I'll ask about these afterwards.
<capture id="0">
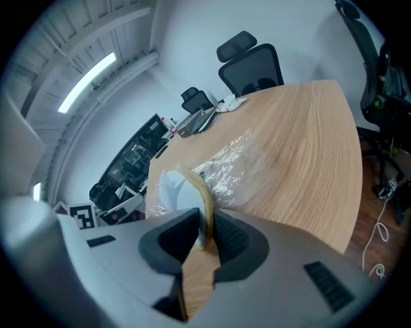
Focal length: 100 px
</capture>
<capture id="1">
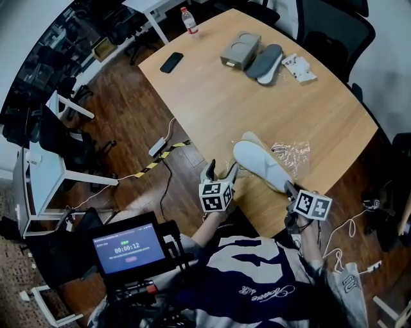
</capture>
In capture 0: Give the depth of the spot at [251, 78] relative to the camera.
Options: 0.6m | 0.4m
0.6m
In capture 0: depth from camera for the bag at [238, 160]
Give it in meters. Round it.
0.2m
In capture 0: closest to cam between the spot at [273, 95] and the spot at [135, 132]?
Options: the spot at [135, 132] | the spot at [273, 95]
the spot at [273, 95]
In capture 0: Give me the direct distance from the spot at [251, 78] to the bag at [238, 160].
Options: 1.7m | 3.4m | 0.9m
0.9m
